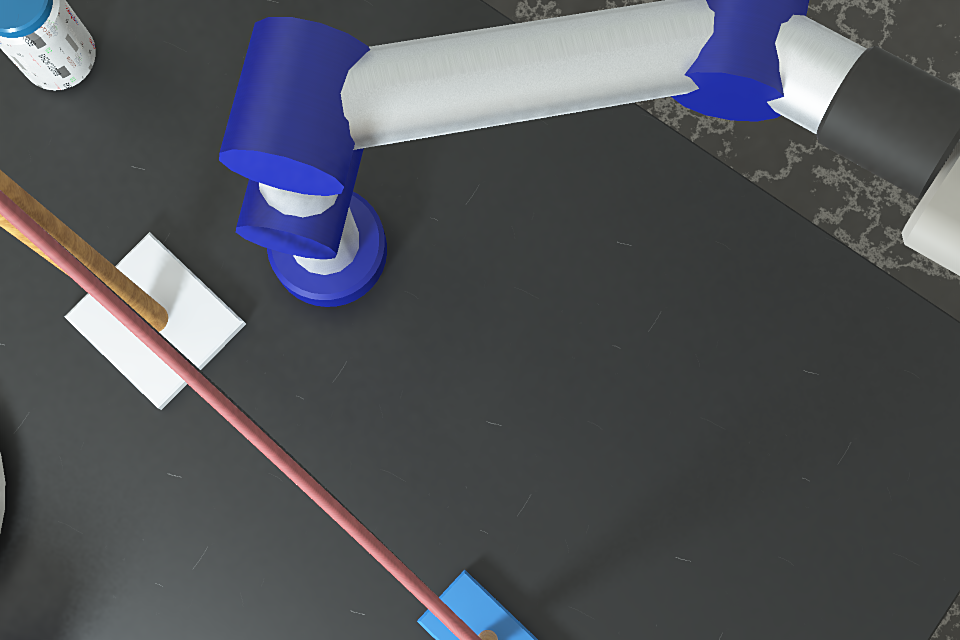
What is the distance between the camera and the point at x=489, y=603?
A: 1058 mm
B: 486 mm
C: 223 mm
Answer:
A
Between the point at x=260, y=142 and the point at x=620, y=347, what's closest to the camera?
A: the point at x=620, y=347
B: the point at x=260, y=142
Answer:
B
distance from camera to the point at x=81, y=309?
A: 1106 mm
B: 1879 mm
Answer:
A
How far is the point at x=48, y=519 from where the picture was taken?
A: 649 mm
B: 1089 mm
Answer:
B
